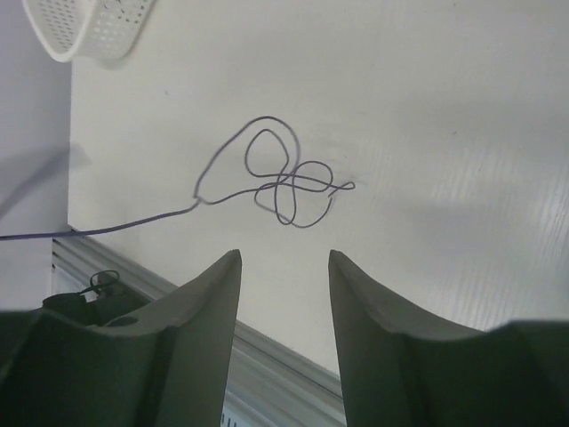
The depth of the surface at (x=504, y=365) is 36 mm.
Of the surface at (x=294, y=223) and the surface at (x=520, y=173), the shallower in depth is the surface at (x=520, y=173).
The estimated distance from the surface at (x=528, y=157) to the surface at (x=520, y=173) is 13 mm.
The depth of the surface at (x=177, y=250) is 505 mm.
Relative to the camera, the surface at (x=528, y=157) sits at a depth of 259 mm.
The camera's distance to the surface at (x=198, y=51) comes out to 448 mm.
